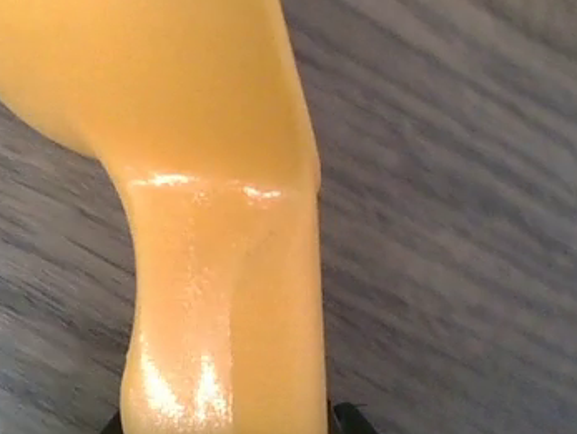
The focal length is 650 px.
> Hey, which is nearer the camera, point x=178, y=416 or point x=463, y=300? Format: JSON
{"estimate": "point x=178, y=416"}
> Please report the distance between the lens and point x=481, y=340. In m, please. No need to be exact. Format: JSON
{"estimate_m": 0.12}
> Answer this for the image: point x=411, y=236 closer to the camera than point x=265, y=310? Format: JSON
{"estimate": false}
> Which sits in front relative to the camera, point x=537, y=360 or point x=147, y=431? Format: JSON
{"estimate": "point x=147, y=431"}
